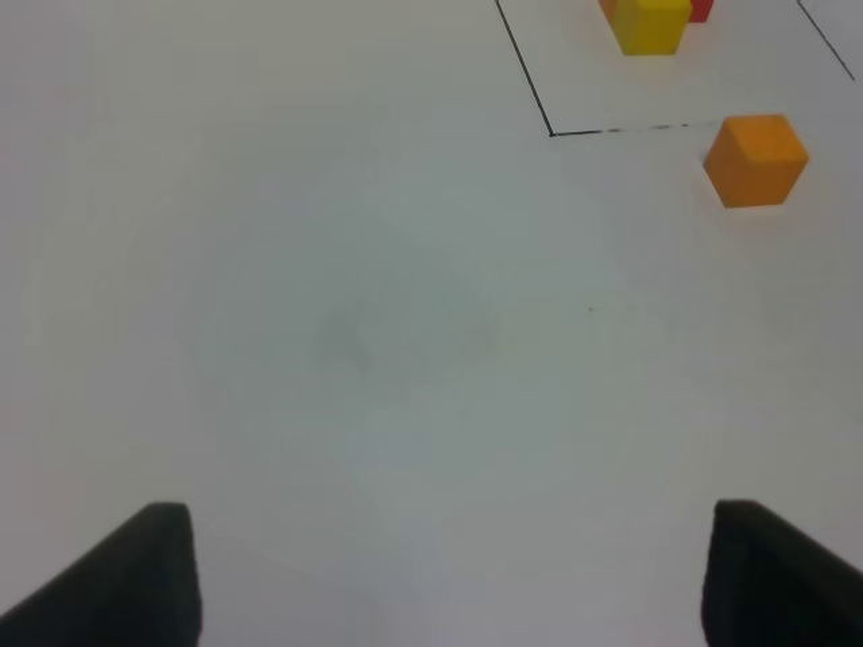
Query: Not the length, the width: how wide is the orange block @ [757, 161]?
(A) 0.184 m
(B) 0.061 m
(C) 0.106 m
Result: B
Query: Can you see whether the yellow block @ [649, 26] or the orange block @ [757, 161] is farther from the camera?
(A) the orange block
(B) the yellow block
Result: B
